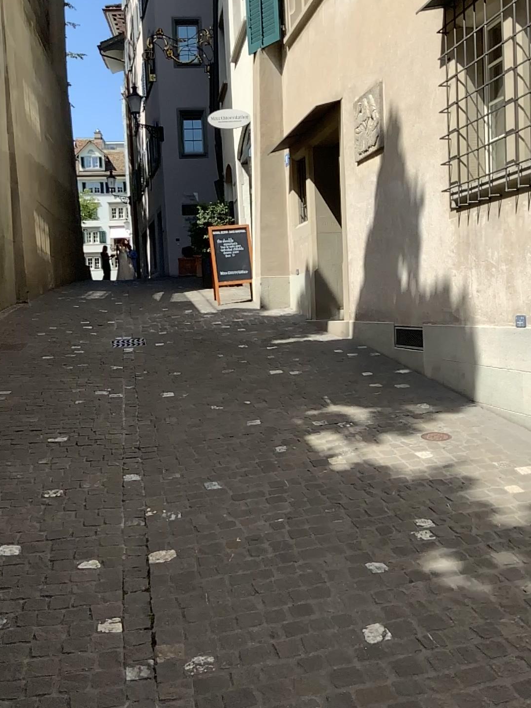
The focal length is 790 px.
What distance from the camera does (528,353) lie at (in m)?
4.78

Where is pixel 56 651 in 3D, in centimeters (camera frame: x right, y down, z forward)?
(-70, 100, 269)

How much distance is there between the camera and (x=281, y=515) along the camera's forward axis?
376 centimetres

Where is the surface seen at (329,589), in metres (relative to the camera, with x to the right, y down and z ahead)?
(0.25, 0.90, 3.03)

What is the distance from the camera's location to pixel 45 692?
247cm

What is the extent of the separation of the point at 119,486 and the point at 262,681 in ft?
6.28

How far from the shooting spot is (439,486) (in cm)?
398

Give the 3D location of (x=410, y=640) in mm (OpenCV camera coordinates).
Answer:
(489, 966, 2645)

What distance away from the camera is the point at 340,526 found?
3.59 m

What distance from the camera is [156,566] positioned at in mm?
3288

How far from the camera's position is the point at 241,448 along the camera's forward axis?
4766mm

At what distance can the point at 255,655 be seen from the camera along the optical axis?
2.62m

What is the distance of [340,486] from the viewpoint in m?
4.08

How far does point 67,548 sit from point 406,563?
4.80 feet
